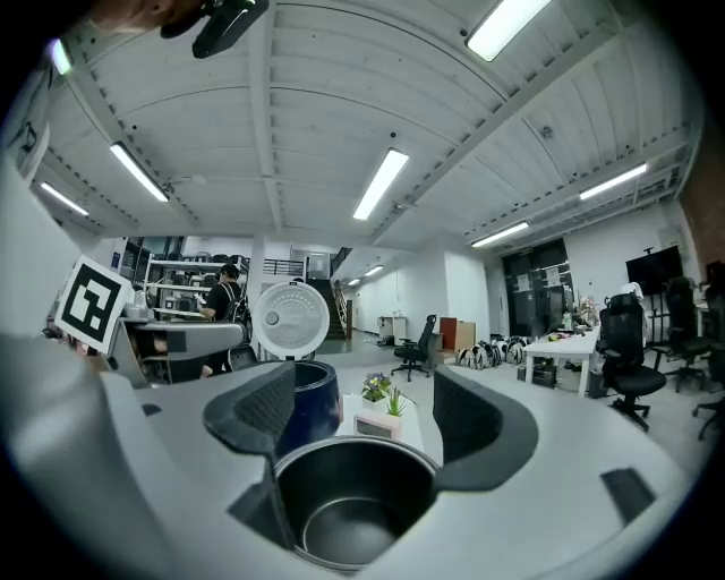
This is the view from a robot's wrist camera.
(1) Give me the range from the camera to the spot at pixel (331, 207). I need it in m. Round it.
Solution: about 2.7 m
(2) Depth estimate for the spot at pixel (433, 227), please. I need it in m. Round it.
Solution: about 3.3 m
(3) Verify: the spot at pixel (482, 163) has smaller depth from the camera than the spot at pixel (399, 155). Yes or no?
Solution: no
